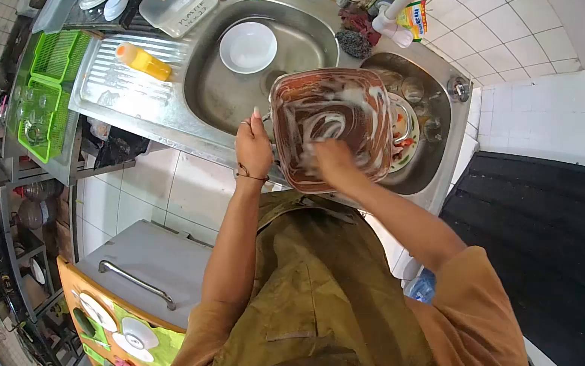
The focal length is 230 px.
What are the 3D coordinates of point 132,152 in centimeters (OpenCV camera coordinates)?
(-61.6, -11.2, 73.3)

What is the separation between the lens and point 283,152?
0.507m

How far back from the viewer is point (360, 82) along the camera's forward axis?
1.564ft

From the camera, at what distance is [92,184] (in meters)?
1.235

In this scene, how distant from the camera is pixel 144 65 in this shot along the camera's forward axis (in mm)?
349

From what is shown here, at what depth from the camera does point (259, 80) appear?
2.019ft

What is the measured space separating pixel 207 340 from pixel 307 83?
1.680 ft

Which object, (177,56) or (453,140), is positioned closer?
(177,56)

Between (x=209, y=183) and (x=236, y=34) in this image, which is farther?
(x=209, y=183)

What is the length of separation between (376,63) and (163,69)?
55.9cm

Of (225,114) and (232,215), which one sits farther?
(225,114)

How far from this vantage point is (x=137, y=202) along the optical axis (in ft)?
4.249

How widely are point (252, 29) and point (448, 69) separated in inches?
23.32

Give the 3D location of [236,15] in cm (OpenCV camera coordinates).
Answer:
(-15.5, -46.1, 50.5)

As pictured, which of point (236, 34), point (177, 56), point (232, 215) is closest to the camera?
point (232, 215)

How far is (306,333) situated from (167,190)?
1322 mm

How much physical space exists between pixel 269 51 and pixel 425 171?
1.858 feet

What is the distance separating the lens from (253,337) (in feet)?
0.772

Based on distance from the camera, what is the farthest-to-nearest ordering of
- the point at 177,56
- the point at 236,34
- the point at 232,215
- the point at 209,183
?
the point at 209,183, the point at 236,34, the point at 177,56, the point at 232,215

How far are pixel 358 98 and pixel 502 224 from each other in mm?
1271

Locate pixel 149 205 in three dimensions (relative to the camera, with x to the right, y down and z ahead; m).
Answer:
(-0.937, 0.154, 1.304)

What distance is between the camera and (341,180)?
1.346ft

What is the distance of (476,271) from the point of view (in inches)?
8.58
